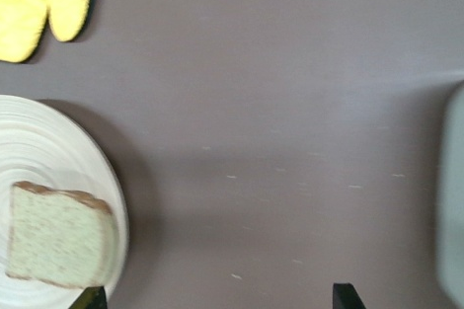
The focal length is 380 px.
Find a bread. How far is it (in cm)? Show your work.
Location: (61, 245)
Endpoints: (52, 284), (69, 190)
Span in pixels = sqrt((69 - 52)^2 + (284 - 190)^2) = 96 px
Real span: about 11.7 cm
Distance = focal length * real span / span in pixels = 380 * 11.7 / 96 = 46.3 cm
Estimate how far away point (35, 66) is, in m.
0.469
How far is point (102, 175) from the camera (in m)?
0.433
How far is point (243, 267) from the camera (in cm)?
45.4
